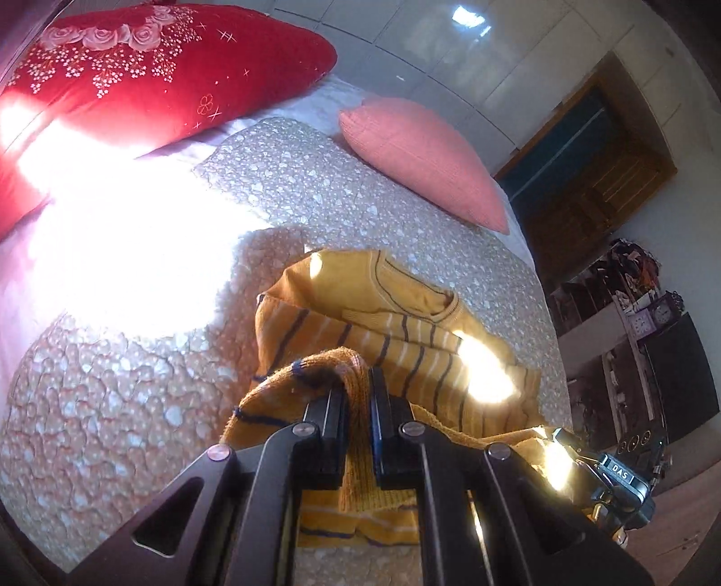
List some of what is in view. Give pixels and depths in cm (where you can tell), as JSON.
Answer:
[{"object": "yellow striped sweater", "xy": [406, 357], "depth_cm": 27.1}, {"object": "pink pillow", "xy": [420, 154], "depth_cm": 45.4}, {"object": "tan blanket", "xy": [113, 406]}, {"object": "big red pillow", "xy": [158, 68]}]

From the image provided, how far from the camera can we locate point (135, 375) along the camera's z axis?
161 mm

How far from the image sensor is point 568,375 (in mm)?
1415

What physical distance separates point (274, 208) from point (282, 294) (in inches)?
5.67

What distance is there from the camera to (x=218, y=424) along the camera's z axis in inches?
7.21

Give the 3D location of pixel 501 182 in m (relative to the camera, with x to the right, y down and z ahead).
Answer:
(1.624, -1.345, 2.623)

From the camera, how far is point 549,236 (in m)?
2.379

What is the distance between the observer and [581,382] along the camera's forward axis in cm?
131.6

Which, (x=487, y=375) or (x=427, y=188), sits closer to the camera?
(x=487, y=375)

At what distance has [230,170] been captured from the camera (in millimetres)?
328

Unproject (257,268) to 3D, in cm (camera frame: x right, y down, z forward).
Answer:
(-10.6, -3.5, 27.9)

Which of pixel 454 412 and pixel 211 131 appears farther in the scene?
pixel 211 131

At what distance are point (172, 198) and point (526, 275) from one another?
80.3 cm

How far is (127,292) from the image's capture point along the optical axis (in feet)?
0.613

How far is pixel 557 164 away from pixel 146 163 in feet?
11.353

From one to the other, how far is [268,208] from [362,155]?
0.862 feet

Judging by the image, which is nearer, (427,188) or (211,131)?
(211,131)

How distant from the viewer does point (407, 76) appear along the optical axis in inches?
55.62
